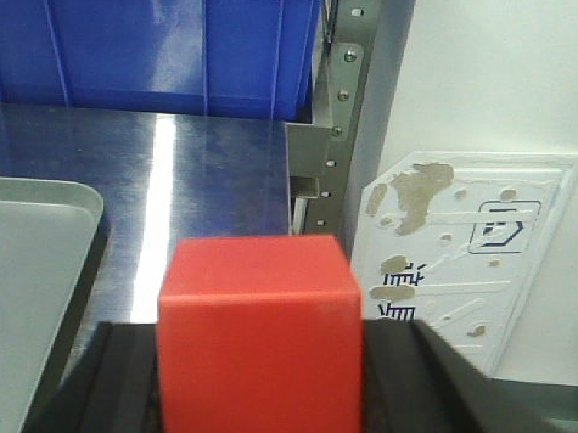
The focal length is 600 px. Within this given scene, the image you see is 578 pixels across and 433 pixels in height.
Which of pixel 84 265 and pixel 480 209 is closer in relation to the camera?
pixel 84 265

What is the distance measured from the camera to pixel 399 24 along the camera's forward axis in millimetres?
789

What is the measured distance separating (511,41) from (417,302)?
435 millimetres

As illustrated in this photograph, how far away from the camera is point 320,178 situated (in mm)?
657

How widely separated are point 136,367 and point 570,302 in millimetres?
1108

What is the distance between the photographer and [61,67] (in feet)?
1.791

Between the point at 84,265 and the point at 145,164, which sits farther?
the point at 145,164

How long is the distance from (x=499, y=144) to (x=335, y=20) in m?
0.337

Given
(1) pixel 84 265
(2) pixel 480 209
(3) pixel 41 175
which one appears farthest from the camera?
(2) pixel 480 209

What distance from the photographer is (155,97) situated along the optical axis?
57.5 cm

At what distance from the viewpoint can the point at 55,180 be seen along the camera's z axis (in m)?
0.467

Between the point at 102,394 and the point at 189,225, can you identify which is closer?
the point at 102,394

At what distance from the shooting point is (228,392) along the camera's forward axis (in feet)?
0.319

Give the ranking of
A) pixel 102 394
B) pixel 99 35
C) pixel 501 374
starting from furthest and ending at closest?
pixel 501 374
pixel 99 35
pixel 102 394

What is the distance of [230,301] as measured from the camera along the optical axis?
9.3 centimetres

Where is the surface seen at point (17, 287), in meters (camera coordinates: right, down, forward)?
(-0.168, 0.044, 0.368)

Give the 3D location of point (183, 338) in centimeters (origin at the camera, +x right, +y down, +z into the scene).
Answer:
(-1.7, 1.9, 9.4)

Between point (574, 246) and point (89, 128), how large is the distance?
79.7 centimetres

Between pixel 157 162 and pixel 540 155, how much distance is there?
1.995 ft

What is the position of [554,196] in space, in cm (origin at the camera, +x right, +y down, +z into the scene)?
(39.7, -3.1, 92.9)

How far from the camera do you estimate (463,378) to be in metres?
0.089

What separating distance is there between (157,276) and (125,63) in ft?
0.811

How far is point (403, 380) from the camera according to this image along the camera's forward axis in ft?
0.319
